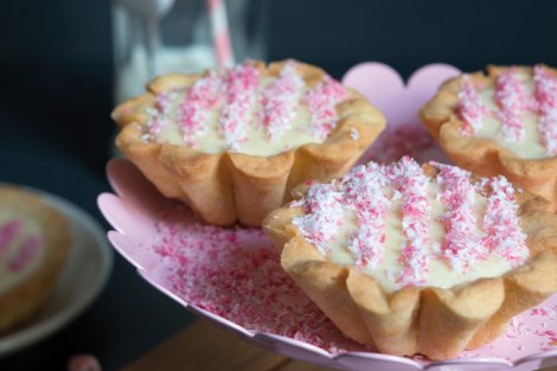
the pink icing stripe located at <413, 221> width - 0.9 cm.
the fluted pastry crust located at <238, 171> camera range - 57.6 cm.
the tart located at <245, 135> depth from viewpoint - 59.3 cm.
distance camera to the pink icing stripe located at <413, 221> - 54.0 cm.
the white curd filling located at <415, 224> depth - 53.8 cm.
